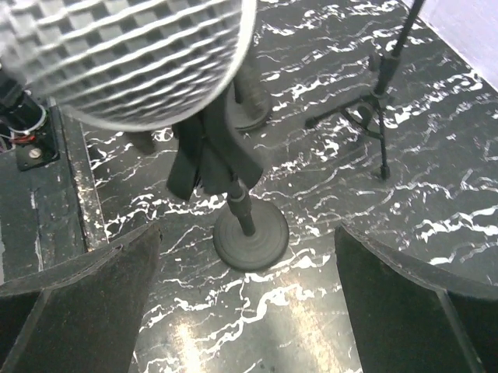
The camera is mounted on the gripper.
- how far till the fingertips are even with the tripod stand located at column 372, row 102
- 29 cm.
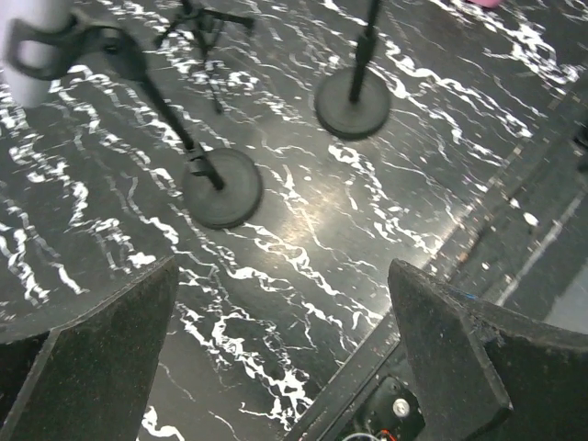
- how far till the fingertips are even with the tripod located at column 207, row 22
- 42 cm.
